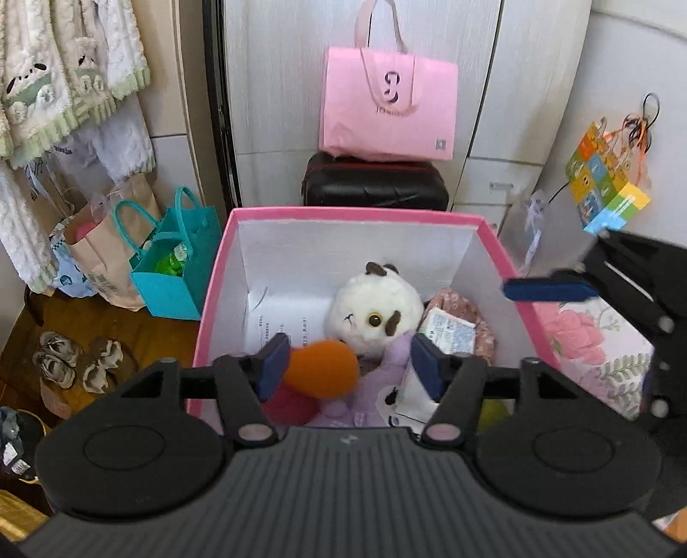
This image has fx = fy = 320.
Query: Depth estimate for pixel (419, 43), please.
A. 243 millimetres
B. 148 millimetres
C. 400 millimetres
D. 657 millimetres
Result: D. 657 millimetres
Query: which of pixel (472, 49) and pixel (508, 224) does the camera see from farther away
A. pixel (508, 224)
B. pixel (472, 49)
Result: A. pixel (508, 224)
Query: is pixel (371, 308) further away than 100 millimetres from cam
A. Yes
B. No
Result: A. Yes
